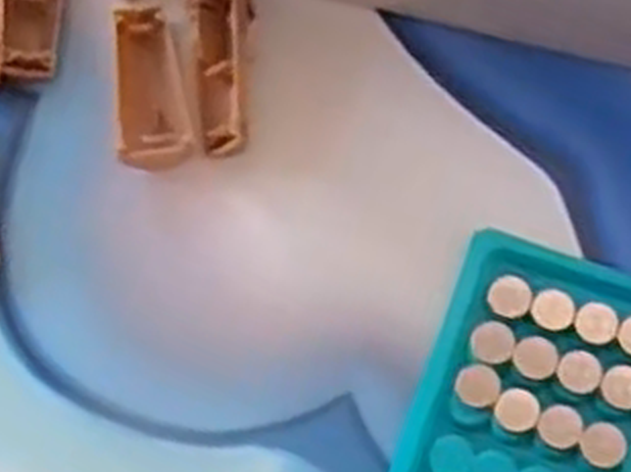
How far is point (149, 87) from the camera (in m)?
0.346
